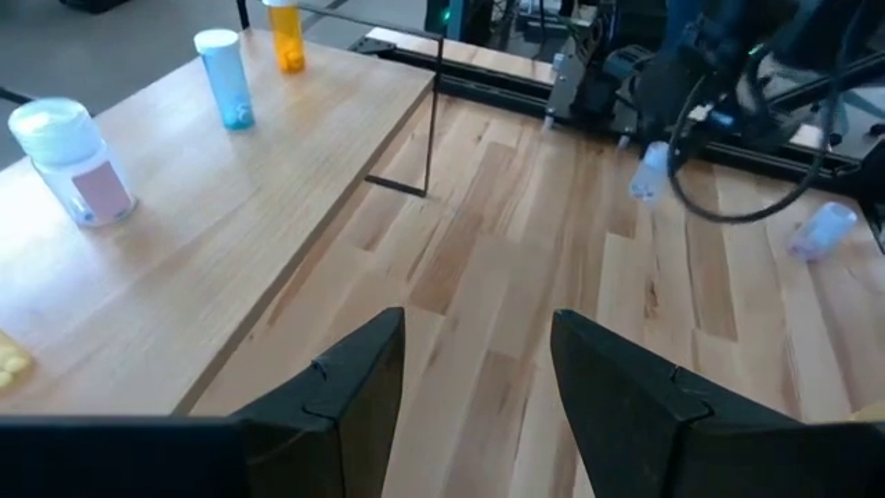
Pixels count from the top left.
Operator: tell me up or down in the wrist image to point at the cap @ <216, 39>
Robot: Up.
Operator: How far left/right must the TCP travel to sit in line with the yellow bottle, in centimetres? Don't use digits.
Robot: Fourteen centimetres to the left.
Operator: The cap @ <216, 39>: how far in front of the fingers, along the direction the hand points, in centimetres? Don't use digits.
Robot: Twenty-two centimetres.
Operator: Relative to the gripper, how far over to the left or right is the cap @ <216, 39>, in centimetres? Don't use digits.
Robot: Sixteen centimetres to the left.
Operator: Going 60 centimetres along the direction the fingers point: short of the yellow bottle still? True or false?
Robot: False.
